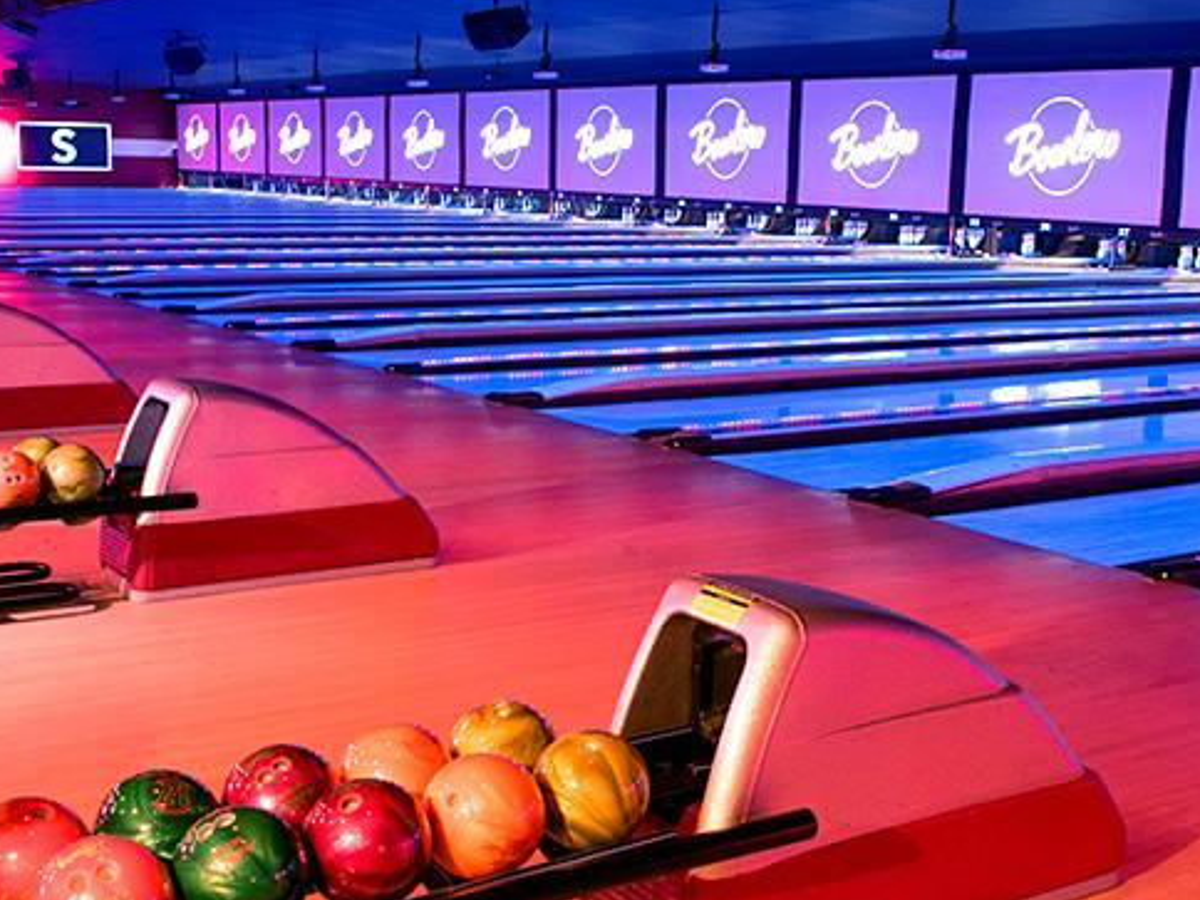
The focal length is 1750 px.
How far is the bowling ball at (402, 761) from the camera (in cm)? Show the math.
Opposite edges: (349, 743), (439, 770)
Real size ≈ 9.5 cm
Size in the image = √((439 − 349)² + (770 − 743)²) = 94 px
Depth = focal length × real size / size in the image = 1750 × 9.5 / 94 = 176.9 cm
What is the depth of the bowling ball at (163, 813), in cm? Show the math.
Opposite edges: (95, 830), (216, 800)
Real size ≈ 11.2 cm
Size in the image = √((216 − 95)² + (830 − 800)²) = 125 px
Depth = focal length × real size / size in the image = 1750 × 11.2 / 125 = 156.8 cm
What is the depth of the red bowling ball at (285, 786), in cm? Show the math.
Opposite edges: (235, 763), (323, 795)
Real size ≈ 8.8 cm
Size in the image = √((323 − 235)² + (795 − 763)²) = 94 px
Depth = focal length × real size / size in the image = 1750 × 8.8 / 94 = 163.8 cm
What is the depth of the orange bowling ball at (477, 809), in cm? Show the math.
Opposite edges: (482, 753), (482, 879)
Real size ≈ 11.6 cm
Size in the image = 879 − 753 = 126 px
Depth = focal length × real size / size in the image = 1750 × 11.6 / 126 = 161.1 cm
